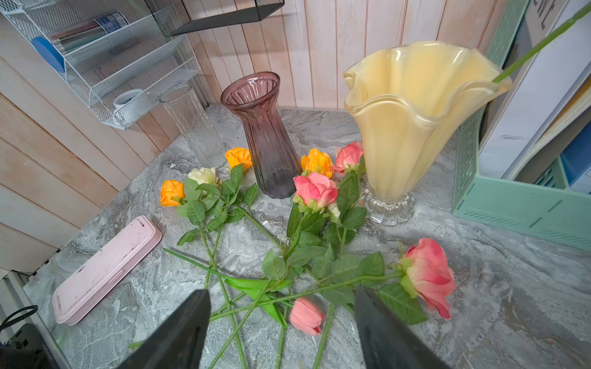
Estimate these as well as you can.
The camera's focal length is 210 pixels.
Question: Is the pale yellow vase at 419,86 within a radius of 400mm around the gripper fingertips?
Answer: Yes.

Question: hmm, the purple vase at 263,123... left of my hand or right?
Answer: Left.

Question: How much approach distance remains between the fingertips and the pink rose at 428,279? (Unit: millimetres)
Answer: 116mm.

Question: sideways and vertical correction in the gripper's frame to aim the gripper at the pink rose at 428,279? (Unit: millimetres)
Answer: Right by 177mm, then down by 128mm.

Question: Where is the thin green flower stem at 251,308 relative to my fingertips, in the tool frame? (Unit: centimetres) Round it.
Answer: Left by 5cm, then down by 20cm, then forward by 13cm.

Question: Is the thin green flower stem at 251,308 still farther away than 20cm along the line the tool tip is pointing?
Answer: No.

